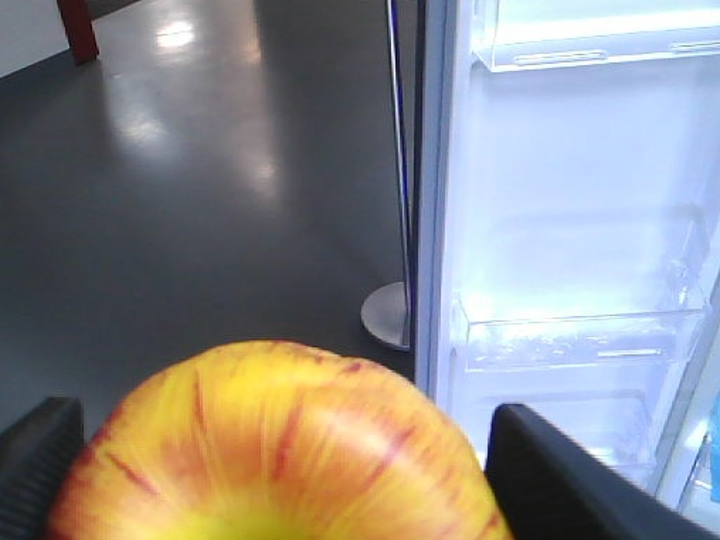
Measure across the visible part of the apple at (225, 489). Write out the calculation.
Actual span ≈ 5.6 cm
Edges: (60, 489), (489, 489)
Apparent span = 489 − 60 = 429 px
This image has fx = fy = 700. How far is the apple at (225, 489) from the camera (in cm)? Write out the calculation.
Depth = focal length × actual span / apparent span = 700 × 5.6 / 429 = 9.1 cm
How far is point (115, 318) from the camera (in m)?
2.060
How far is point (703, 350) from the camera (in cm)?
91.6
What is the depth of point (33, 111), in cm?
339.9
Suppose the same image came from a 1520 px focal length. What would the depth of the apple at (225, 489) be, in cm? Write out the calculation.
Depth = focal length × actual span / apparent span = 1520 × 5.6 / 429 = 19.8 cm
